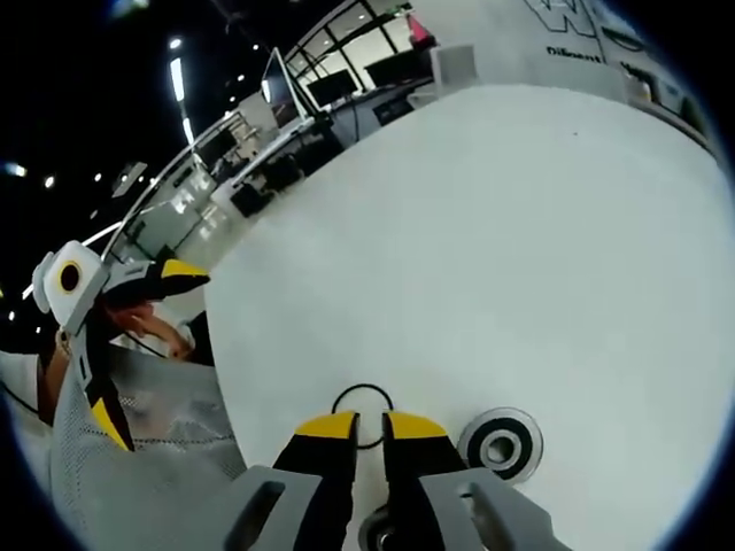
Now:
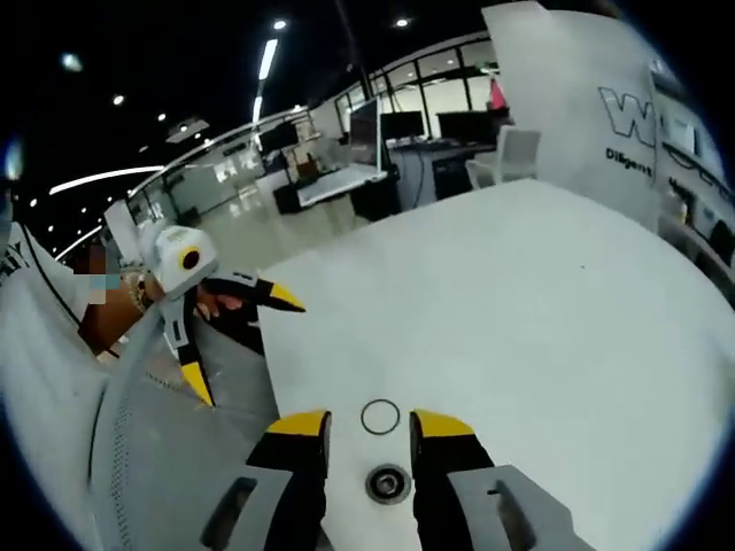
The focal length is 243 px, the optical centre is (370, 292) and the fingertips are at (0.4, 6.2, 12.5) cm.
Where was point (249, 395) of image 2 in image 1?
[205, 418]
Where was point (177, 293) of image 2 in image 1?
[75, 324]
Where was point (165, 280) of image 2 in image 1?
[57, 314]
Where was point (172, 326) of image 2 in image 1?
[79, 364]
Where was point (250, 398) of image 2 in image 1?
[207, 422]
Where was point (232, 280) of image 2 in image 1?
[125, 282]
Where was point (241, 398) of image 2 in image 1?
[194, 425]
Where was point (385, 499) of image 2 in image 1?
out of view
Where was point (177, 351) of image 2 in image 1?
[86, 393]
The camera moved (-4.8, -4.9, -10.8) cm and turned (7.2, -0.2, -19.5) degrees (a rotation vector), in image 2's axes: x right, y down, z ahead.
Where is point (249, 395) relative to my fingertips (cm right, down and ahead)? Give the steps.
In image 1: (205, 418)
Lens distortion: too large to triangulate
Depth by eye ≈ 28.0 cm
Right of the camera ≈ -16.4 cm
Down from the camera ≈ 14.0 cm
Offset = (right, down, depth) − fingertips = (-16.4, 14.0, 28.0) − (0.4, 6.2, 12.5) = (-16.8, 7.8, 15.5) cm
Is that point where the fingertips would close? no
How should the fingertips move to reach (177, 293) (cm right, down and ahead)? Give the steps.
In image 1: (75, 324)
Lens distortion: too large to triangulate
Depth by eye ≈ 20.1 cm
Right of the camera ≈ -20.8 cm
Down from the camera ≈ 0.1 cm
Offset = (right, down, depth) − fingertips = (-20.8, 0.1, 20.1) − (0.4, 6.2, 12.5) = (-21.2, -6.1, 7.6) cm
Is that point where the fingertips would close? no
